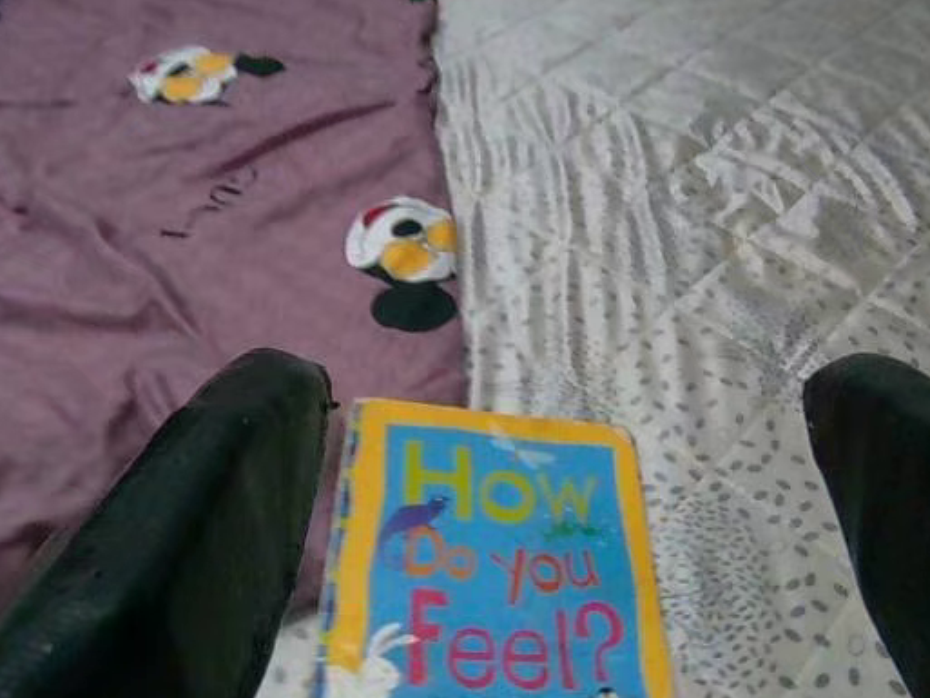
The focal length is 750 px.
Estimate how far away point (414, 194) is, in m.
0.580
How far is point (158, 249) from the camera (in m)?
0.523
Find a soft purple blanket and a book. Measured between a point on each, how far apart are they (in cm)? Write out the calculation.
Soft purple blanket: at (129, 243), depth: about 52.5 cm
Book: at (492, 628), depth: about 35.0 cm
Gap across the image: about 33.2 cm
Depth gap = 52.5 - 35.0 = 17.5 cm
Straight-line distance = sqrt(gap across the image^2 + depth gap^2) = sqrt(33.2^2 + 17.5^2) = 37.5 cm
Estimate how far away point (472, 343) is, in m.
0.503
